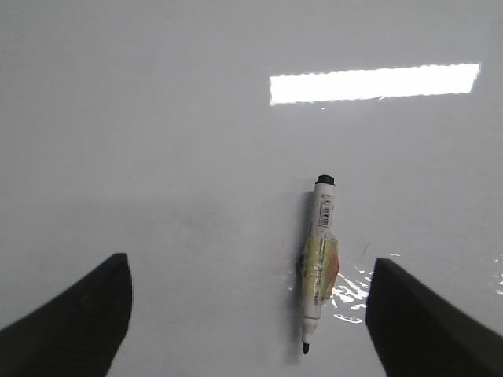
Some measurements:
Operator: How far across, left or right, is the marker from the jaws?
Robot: Right 5.3 cm
